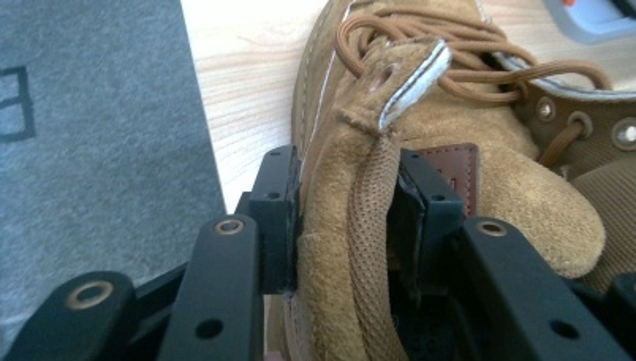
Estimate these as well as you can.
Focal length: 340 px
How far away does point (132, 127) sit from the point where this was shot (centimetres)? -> 84.4
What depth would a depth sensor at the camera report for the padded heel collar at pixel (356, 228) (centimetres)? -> 7.6
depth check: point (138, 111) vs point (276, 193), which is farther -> point (138, 111)
